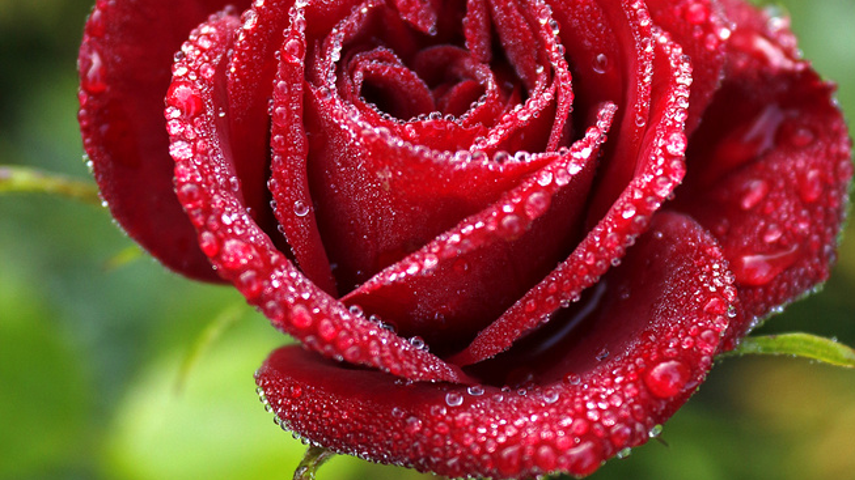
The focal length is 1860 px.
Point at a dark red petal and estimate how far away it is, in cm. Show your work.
Position in the image: (562, 400)
Endpoints: (299, 434), (727, 321)
Size in pixels = √((727 − 299)² + (434 − 321)²) = 443 px
True size ≈ 3.3 cm
Distance from the camera = focal length × true size ÷ size in pixels = 1860 × 3.3 ÷ 443 = 13.9 cm
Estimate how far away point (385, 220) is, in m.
0.146
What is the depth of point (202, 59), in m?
0.146
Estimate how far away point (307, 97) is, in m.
0.146
